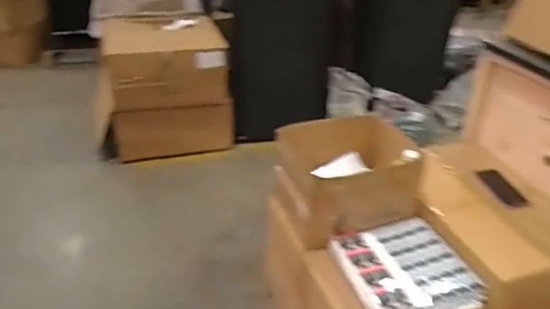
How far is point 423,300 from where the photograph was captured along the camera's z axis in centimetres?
122.4

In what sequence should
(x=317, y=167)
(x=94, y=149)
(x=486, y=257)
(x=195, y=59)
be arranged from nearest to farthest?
(x=486, y=257), (x=317, y=167), (x=195, y=59), (x=94, y=149)

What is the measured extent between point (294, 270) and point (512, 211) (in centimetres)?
64.9

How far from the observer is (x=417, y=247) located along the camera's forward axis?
1401 millimetres

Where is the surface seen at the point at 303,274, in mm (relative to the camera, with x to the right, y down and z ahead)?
(76, 322, 1402)

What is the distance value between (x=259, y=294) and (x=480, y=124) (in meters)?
0.944

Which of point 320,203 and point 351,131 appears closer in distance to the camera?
point 320,203

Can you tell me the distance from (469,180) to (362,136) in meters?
0.346

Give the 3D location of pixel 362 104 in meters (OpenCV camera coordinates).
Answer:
(0.490, -0.281, 2.913)

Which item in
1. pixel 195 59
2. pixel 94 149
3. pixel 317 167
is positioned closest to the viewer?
pixel 317 167

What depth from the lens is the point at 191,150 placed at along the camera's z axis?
2.821 metres

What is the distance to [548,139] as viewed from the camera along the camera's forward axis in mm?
1519

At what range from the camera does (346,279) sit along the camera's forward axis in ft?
4.263

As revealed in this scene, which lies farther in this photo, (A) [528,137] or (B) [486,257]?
(A) [528,137]

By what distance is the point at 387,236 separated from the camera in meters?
1.425

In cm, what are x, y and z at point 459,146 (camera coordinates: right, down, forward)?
(59.8, -2.8, 170.7)

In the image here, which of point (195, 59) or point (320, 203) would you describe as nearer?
point (320, 203)

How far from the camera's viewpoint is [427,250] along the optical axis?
1.395m

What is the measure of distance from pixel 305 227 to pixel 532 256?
545 mm

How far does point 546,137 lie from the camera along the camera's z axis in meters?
1.521

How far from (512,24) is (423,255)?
771 millimetres

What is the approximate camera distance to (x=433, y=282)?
1.249 metres

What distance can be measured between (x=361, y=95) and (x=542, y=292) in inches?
68.12
